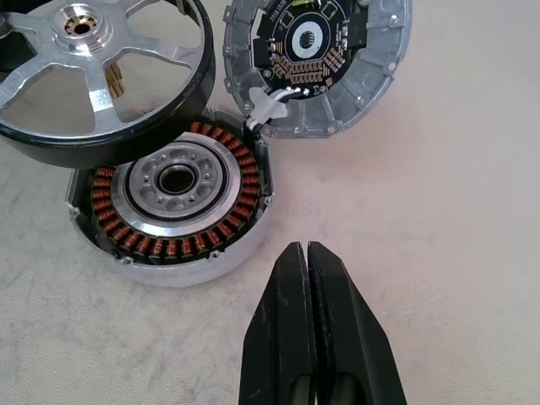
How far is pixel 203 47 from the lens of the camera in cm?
12.1

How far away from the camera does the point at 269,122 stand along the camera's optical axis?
161 millimetres

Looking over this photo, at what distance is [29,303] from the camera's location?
147 millimetres

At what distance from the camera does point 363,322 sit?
0.07 meters

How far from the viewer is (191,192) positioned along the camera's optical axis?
151 millimetres

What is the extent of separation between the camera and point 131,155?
0.379ft

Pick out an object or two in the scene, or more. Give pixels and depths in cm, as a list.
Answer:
- lid (319, 60): 14.7 cm
- housing (170, 199): 14.9 cm

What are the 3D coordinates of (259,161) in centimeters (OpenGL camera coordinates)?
(-0.5, 2.0, -16.6)

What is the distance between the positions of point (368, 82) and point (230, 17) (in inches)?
2.89

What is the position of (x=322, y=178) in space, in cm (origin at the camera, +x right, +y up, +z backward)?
(2.8, 1.3, -18.6)

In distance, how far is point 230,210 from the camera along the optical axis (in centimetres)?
15.1

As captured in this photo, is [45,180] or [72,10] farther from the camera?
[45,180]

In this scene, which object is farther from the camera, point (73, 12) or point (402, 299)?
point (402, 299)

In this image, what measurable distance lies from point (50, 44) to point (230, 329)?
0.419 ft

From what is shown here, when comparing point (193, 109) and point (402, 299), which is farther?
point (402, 299)

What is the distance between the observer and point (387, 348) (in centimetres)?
6.6

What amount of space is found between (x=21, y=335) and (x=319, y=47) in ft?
0.57

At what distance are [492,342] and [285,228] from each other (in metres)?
0.10
